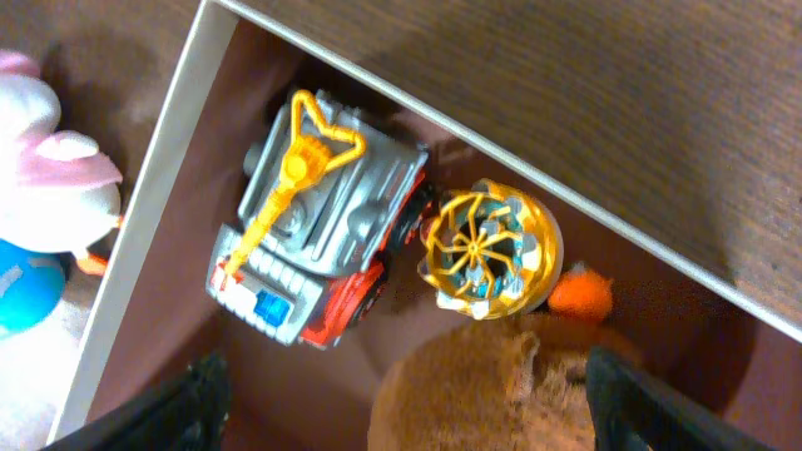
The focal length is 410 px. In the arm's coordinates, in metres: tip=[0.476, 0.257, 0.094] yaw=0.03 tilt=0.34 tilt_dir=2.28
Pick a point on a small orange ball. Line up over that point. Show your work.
Small orange ball: at (580, 300)
Where the gripper would land: (438, 280)
Error right in the image ≈ 0.055 m
Error up in the image ≈ -0.003 m
Image right, in the arm's axes = (cos(yaw), sin(yaw)) = (cos(0.03), sin(0.03)) = (1.000, 0.030)
Image up, in the arm's axes = (-sin(yaw), cos(yaw)) = (-0.030, 1.000)
Move = error right × image right + error up × image up = 0.055 × (1.000, 0.030) + (-0.003) × (-0.030, 1.000) = (0.055, -0.001) m
Target = tip + move = (0.476, 0.257) + (0.055, -0.001) = (0.531, 0.256) m
Length of the move = √(0.055² + (-0.001)²) = 0.055 m
Lined up before moving (within 0.02 m)? 0.055 ≥ 0.02, so no
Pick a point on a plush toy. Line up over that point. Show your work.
Plush toy: at (59, 177)
Where the gripper would land: (438, 280)
Error right in the image ≈ -0.182 m
Error up in the image ≈ 0.040 m
Image right, in the arm's axes = (cos(yaw), sin(yaw)) = (cos(0.03), sin(0.03)) = (1.000, 0.030)
Image up, in the arm's axes = (-sin(yaw), cos(yaw)) = (-0.030, 1.000)
Move = error right × image right + error up × image up = -0.182 × (1.000, 0.030) + 0.040 × (-0.030, 1.000) = (-0.183, 0.035) m
Target = tip + move = (0.476, 0.257) + (-0.183, 0.035) = (0.293, 0.292) m
Length of the move = √((-0.183)² + 0.035²) = 0.186 m
Lined up before moving (within 0.02 m)? 0.186 ≥ 0.02, so no
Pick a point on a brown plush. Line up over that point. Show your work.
Brown plush: at (483, 392)
Where the gripper would land: (438, 280)
Error right in the image ≈ 0.020 m
Error up in the image ≈ -0.029 m
Image right, in the arm's axes = (cos(yaw), sin(yaw)) = (cos(0.03), sin(0.03)) = (1.000, 0.030)
Image up, in the arm's axes = (-sin(yaw), cos(yaw)) = (-0.030, 1.000)
Move = error right × image right + error up × image up = 0.020 × (1.000, 0.030) + (-0.029) × (-0.030, 1.000) = (0.021, -0.028) m
Target = tip + move = (0.476, 0.257) + (0.021, -0.028) = (0.497, 0.229) m
Length of the move = √(0.021² + (-0.028)²) = 0.035 m
Lined up before moving (within 0.02 m)? 0.035 ≥ 0.02, so no
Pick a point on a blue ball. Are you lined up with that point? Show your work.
Blue ball: at (31, 271)
Where the gripper would land: (438, 280)
Error right in the image ≈ -0.218 m
Error up in the image ≈ -0.010 m, after correcting for the viewing angle (in raw pixels, the point is above the landing spot)
Image right, in the arm's axes = (cos(yaw), sin(yaw)) = (cos(0.03), sin(0.03)) = (1.000, 0.030)
Image up, in the arm's axes = (-sin(yaw), cos(yaw)) = (-0.030, 1.000)
Move = error right × image right + error up × image up = -0.218 × (1.000, 0.030) + (-0.010) × (-0.030, 1.000) = (-0.218, -0.017) m
Target = tip + move = (0.476, 0.257) + (-0.218, -0.017) = (0.258, 0.240) m
Length of the move = √((-0.218)² + (-0.017)²) = 0.219 m
Lined up (within 0.02 m)? 0.219 ≥ 0.02, so no
